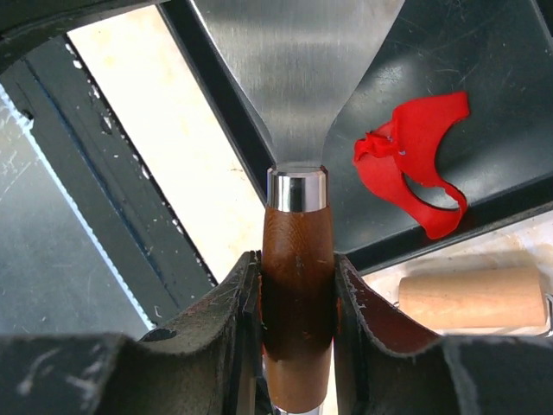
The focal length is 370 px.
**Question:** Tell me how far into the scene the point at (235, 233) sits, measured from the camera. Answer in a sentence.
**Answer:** Along the camera's viewing axis, the point at (235, 233) is 36.6 centimeters out.

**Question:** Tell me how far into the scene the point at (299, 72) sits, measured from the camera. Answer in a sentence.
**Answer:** Along the camera's viewing axis, the point at (299, 72) is 10.7 centimeters out.

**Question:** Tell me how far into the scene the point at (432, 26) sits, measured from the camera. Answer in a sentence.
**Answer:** Along the camera's viewing axis, the point at (432, 26) is 24.0 centimeters out.

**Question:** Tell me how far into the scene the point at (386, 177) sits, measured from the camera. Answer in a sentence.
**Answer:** Along the camera's viewing axis, the point at (386, 177) is 27.8 centimeters out.

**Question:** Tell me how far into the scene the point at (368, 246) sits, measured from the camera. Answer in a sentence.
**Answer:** Along the camera's viewing axis, the point at (368, 246) is 30.5 centimeters out.

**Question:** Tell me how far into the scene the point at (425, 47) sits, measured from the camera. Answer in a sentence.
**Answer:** Along the camera's viewing axis, the point at (425, 47) is 24.5 centimeters out.

